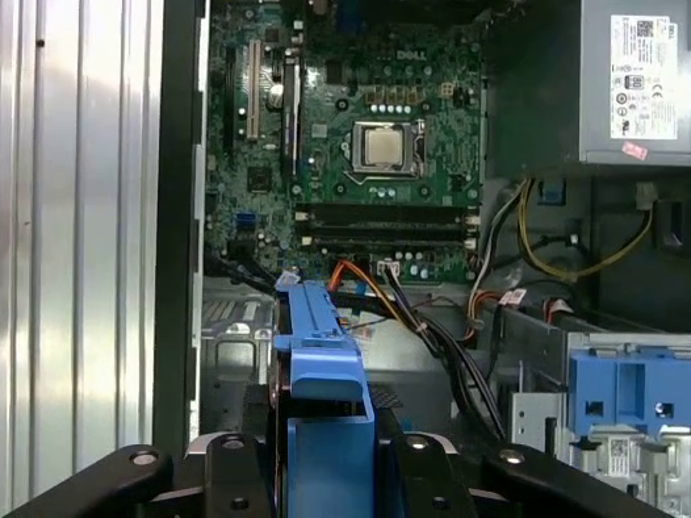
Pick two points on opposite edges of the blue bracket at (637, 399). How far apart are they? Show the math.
True size ≈ 4.6 cm
Endpoints: (637, 351), (637, 429)
Apparent size = 429 - 351 = 78 px
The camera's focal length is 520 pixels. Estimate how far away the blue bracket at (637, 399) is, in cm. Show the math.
Distance from the camera = focal length × true size / apparent size = 520 × 4.6 / 78 = 30.7 cm
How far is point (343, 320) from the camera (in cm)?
41.7
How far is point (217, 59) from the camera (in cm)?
46.3
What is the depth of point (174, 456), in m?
0.30
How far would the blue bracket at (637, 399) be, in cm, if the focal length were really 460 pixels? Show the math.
Distance from the camera = focal length × true size / apparent size = 460 × 4.6 / 78 = 27.1 cm
